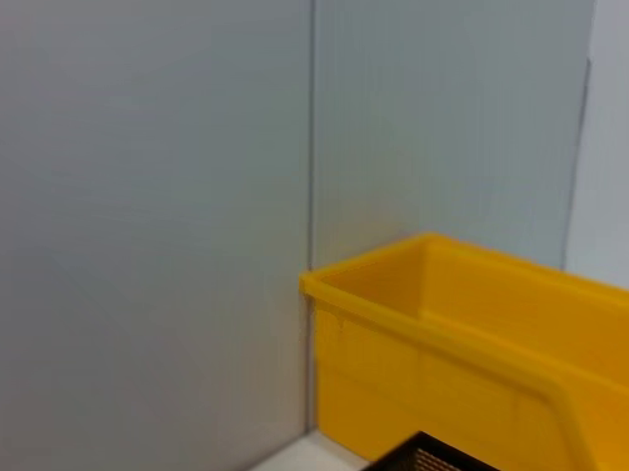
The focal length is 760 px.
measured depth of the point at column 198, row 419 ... 0.45 m
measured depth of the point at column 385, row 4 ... 0.49 m
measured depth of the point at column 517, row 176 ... 0.69 m
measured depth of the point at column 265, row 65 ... 0.43 m
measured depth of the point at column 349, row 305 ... 0.47 m
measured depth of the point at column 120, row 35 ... 0.35 m
